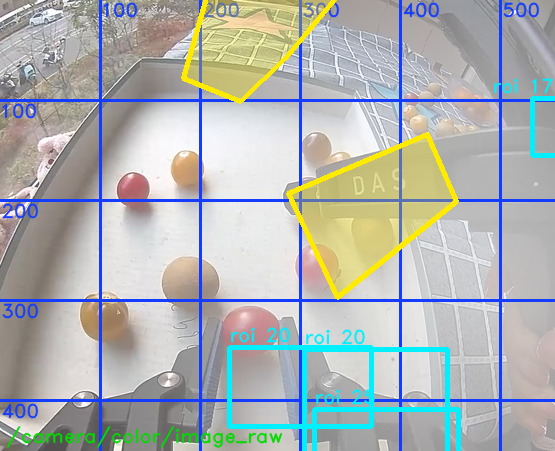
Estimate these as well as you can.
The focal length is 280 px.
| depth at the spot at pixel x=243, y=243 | 15.6 cm. |
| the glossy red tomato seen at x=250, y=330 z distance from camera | 10.8 cm. |
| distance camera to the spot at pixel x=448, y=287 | 17.8 cm. |
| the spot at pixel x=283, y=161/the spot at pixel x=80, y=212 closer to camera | The spot at pixel x=80, y=212. |
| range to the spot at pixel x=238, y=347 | 10.9 cm. |
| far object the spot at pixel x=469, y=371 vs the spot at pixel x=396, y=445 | The spot at pixel x=469, y=371. |
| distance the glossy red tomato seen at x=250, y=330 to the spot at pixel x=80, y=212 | 12.7 cm. |
